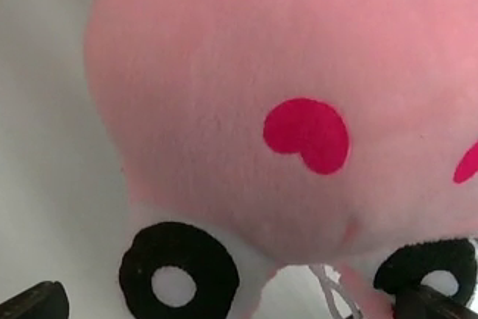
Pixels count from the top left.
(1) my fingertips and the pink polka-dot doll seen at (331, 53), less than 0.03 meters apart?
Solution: no
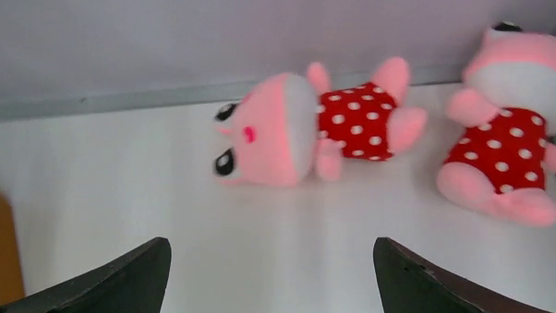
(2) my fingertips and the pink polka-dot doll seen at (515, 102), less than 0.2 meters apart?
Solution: no
